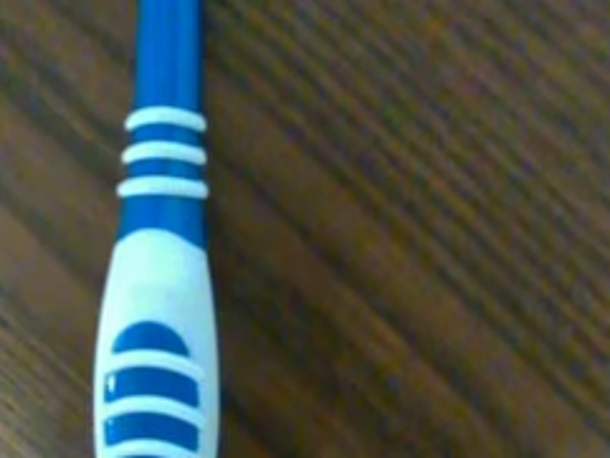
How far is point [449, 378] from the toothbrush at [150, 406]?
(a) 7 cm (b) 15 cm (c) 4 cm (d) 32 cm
c
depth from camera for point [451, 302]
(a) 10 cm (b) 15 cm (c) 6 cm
a
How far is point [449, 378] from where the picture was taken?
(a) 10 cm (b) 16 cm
a
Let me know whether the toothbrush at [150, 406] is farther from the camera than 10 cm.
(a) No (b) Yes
a
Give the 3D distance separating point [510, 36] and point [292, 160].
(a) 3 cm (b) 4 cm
a
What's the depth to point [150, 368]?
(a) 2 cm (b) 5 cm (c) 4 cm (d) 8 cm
d
